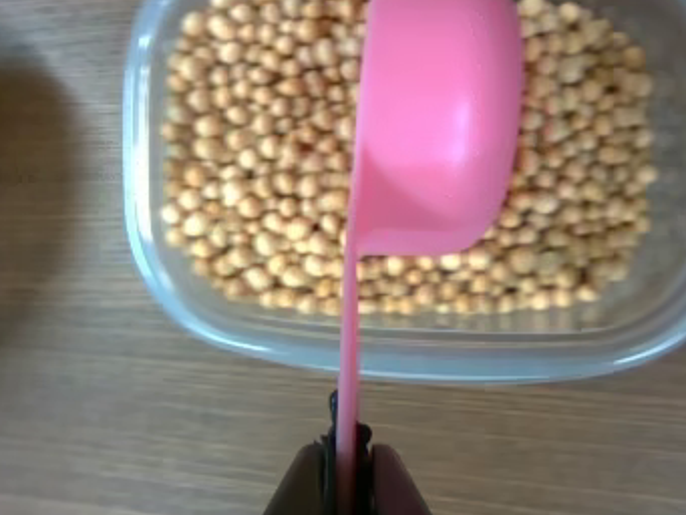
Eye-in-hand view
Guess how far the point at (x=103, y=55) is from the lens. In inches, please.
~10.3 inches
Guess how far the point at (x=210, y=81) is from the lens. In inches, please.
~7.2 inches
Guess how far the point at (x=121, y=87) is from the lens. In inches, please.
~10.2 inches
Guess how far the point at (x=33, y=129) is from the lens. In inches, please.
~10.6 inches
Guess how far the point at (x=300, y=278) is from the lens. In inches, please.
~7.2 inches
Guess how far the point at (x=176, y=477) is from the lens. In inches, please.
~10.4 inches
